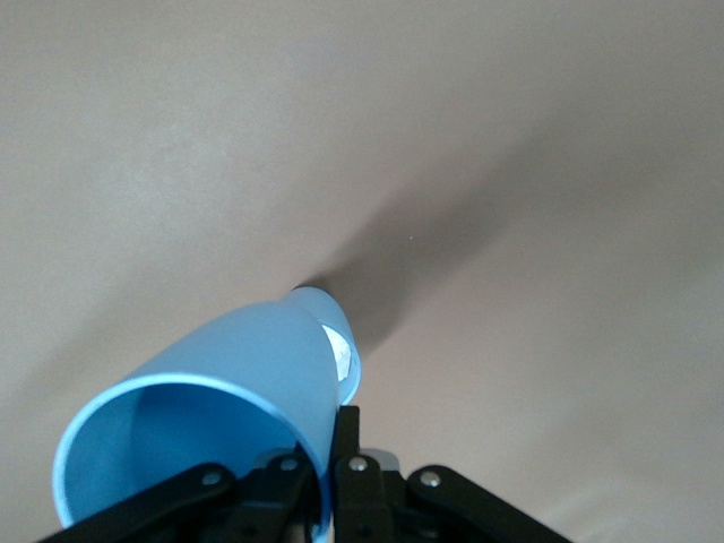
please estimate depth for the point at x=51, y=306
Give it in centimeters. Measured from the camera, the point at x=51, y=306 is 37.0 cm away.
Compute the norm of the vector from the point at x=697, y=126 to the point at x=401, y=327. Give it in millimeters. The straight-line distance between the point at x=697, y=126 and the point at x=401, y=327 is 309 mm.
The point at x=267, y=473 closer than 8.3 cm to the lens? no
